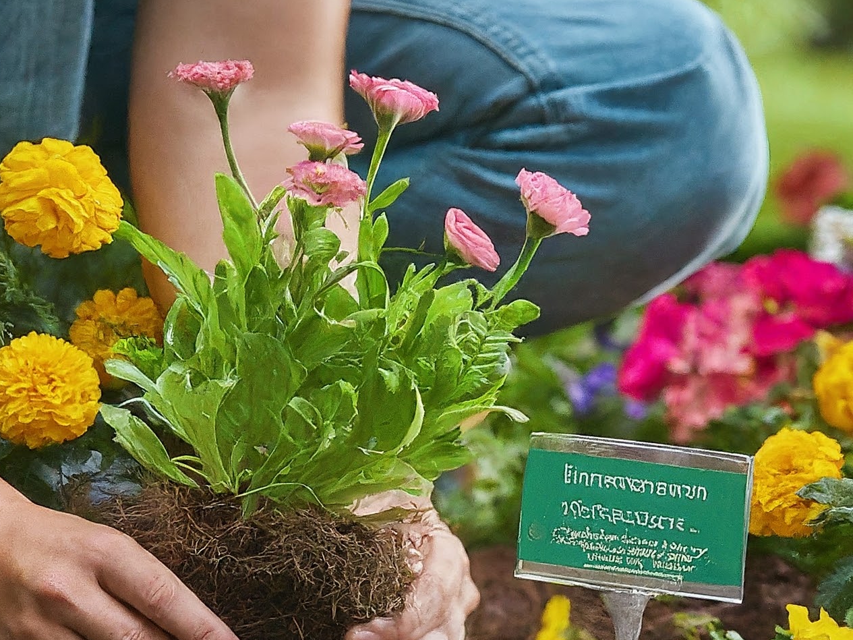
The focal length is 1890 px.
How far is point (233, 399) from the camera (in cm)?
101.8
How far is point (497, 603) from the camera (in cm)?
136.6
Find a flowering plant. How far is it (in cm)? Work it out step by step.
Location: (317, 334)
Edge pixels: (177, 479), (549, 180)
Size in pixels = sqrt((549 - 177)^2 + (479 - 180)^2) = 477 px
Real size ≈ 25.9 cm
Distance from the camera = focal length * real size / size in pixels = 1890 * 25.9 / 477 = 102.6 cm
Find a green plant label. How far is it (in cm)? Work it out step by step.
Location: (636, 516)
Edge pixels: (524, 503), (748, 530)
Size in pixels = sqrt((748 - 524)^2 + (530 - 503)^2) = 226 px
Real size ≈ 12.4 cm
Distance from the camera = focal length * real size / size in pixels = 1890 * 12.4 / 226 = 103.7 cm
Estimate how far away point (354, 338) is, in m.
1.030
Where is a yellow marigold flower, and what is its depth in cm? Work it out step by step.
Location: (58, 197)
Edge pixels: (1, 164), (114, 230)
Size in pixels = sqrt((114 - 1)^2 + (230 - 164)^2) = 131 px
Real size ≈ 7.6 cm
Distance from the camera = focal length * real size / size in pixels = 1890 * 7.6 / 131 = 109.6 cm
